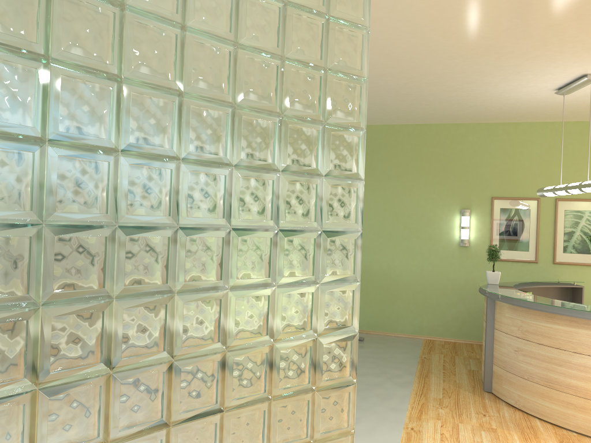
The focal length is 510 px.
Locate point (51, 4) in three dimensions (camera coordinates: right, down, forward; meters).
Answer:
(-0.59, -0.53, 1.24)

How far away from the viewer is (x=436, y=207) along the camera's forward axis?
828 cm

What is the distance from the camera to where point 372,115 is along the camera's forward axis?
25.7 feet

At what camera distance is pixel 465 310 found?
320 inches

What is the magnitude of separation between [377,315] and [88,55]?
7.72m

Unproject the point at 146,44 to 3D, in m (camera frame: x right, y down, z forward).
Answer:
(-0.42, -0.50, 1.45)

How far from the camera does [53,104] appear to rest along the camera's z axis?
125 centimetres

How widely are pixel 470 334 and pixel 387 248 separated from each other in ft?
6.12

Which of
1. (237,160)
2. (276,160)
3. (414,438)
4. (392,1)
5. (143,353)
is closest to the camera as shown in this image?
(143,353)

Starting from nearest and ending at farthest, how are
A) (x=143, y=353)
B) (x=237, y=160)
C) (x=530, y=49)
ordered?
(x=143, y=353) → (x=237, y=160) → (x=530, y=49)

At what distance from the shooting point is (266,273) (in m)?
1.77

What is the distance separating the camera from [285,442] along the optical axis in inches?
72.4

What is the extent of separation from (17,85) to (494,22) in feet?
12.9

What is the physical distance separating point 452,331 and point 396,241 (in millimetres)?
1681

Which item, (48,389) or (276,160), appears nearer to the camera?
(48,389)

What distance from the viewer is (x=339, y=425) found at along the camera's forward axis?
6.49 feet

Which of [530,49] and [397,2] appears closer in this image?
[397,2]

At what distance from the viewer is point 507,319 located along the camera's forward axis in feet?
17.7

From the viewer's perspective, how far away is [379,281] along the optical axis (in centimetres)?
853

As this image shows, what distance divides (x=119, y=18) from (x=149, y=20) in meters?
0.09

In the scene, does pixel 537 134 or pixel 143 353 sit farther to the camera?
pixel 537 134

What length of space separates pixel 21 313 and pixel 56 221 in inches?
9.1

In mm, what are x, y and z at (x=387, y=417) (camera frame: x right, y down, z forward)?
(875, 1863, 4867)
